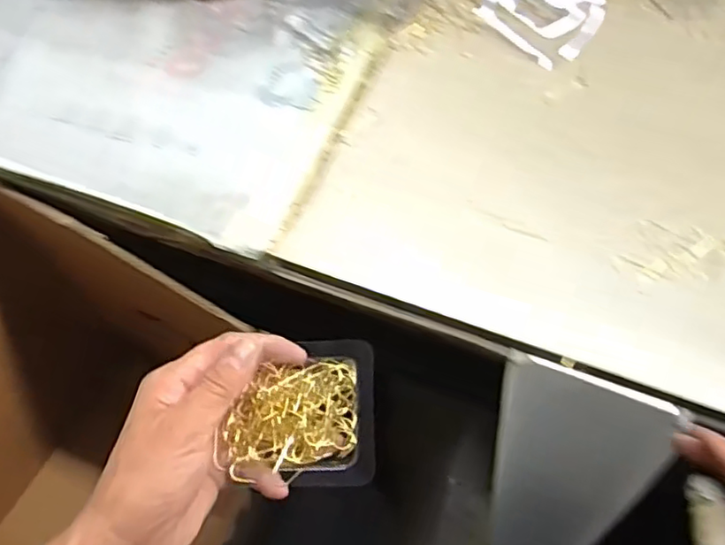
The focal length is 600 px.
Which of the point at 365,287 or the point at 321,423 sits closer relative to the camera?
the point at 321,423

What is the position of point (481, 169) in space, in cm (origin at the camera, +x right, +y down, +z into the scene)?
(9.6, -8.3, 48.5)

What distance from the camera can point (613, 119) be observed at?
51.6 cm

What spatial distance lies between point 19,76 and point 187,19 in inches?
6.20

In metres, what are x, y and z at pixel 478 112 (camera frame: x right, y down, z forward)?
(0.099, -0.135, 0.511)

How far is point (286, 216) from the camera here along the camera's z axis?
47.1 centimetres

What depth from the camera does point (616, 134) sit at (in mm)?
510

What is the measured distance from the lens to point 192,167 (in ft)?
1.603

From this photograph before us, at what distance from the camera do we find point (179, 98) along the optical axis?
518mm

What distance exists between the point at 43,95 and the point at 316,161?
25.2 centimetres

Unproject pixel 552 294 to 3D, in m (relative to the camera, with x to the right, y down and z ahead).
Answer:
(0.139, 0.016, 0.441)

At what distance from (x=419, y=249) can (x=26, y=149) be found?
1.111 feet

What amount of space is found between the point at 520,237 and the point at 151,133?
12.25 inches

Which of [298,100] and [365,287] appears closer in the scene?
[365,287]

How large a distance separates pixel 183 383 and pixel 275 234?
178 mm

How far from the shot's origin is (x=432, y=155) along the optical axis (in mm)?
493

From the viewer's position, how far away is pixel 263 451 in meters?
0.318

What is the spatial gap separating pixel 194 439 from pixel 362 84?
347 mm

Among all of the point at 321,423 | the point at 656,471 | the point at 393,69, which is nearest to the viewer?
the point at 321,423

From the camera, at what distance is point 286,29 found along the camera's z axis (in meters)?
0.555

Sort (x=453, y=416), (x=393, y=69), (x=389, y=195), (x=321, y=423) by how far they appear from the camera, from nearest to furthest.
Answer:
(x=321, y=423) < (x=389, y=195) < (x=393, y=69) < (x=453, y=416)

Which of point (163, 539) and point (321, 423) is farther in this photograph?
point (321, 423)

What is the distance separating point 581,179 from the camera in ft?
1.575
